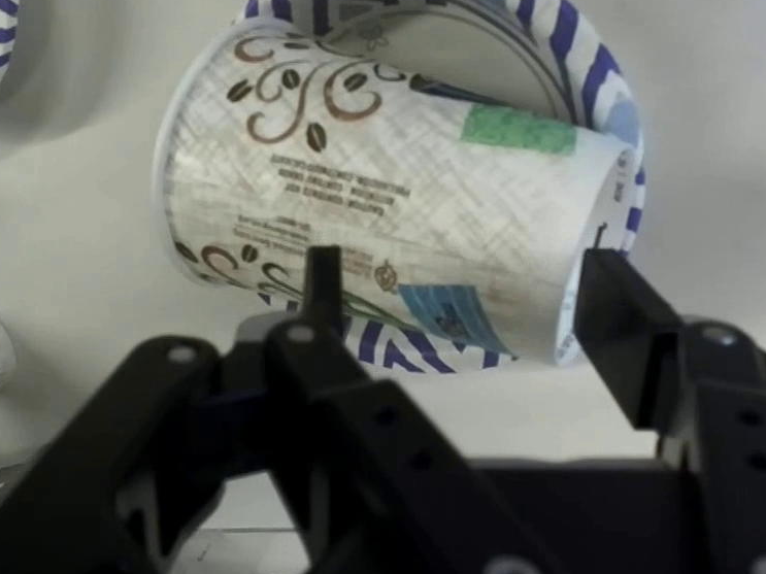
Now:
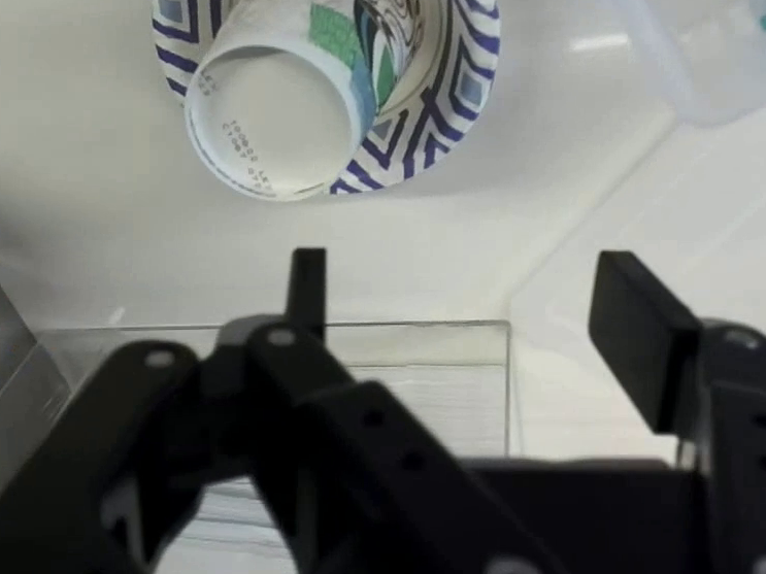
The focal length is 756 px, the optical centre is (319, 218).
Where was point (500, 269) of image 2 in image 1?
hidden
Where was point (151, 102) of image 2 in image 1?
hidden
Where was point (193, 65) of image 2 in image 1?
hidden
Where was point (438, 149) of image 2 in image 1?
hidden
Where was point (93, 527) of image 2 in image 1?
on the gripper
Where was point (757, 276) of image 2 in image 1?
out of view
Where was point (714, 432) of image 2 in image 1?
on the gripper
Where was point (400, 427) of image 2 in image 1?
on the gripper
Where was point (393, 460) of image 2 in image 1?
on the gripper
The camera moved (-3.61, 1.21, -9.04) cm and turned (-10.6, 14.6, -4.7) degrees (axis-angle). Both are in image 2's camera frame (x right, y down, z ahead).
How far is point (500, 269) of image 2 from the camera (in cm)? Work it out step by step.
Same point in image 1: hidden, so can't triangulate
Depth by eye: about 41.2 cm
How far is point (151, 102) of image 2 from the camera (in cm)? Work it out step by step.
Same point in image 1: hidden, so can't triangulate
Depth by eye: about 39.9 cm
